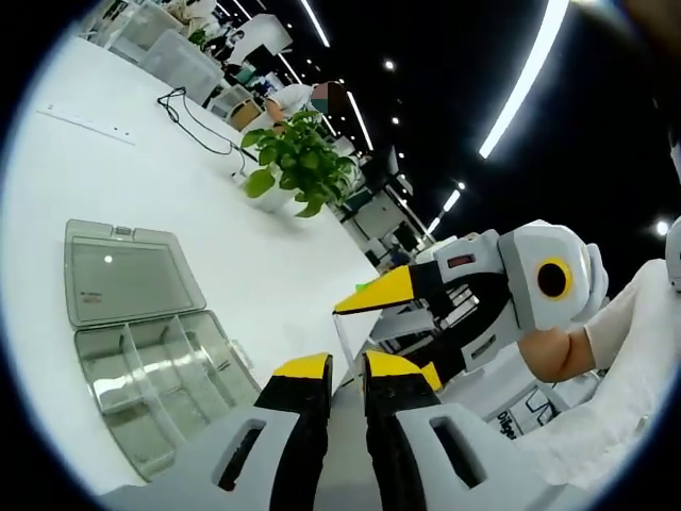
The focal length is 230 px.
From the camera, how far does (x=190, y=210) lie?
334 mm

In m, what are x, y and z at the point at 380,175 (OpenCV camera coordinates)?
(0.321, -0.733, 1.961)

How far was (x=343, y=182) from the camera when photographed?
64.6cm

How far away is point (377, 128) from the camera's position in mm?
4636

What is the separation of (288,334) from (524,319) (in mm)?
348

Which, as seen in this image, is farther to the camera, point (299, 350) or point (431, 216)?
point (431, 216)

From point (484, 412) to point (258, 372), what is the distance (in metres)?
2.048

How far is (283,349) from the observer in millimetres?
325

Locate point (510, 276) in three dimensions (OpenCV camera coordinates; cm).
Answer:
(12.2, 1.6, 13.3)

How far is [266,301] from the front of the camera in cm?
37.6

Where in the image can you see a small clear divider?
(345, 339)

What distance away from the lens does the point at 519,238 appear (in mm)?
118

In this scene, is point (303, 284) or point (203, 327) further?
point (303, 284)

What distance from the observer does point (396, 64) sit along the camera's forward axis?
8.758 ft

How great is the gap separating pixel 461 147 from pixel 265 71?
3.533m

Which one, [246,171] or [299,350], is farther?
[246,171]

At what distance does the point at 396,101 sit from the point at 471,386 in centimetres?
466.6

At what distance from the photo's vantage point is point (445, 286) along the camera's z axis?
132 mm
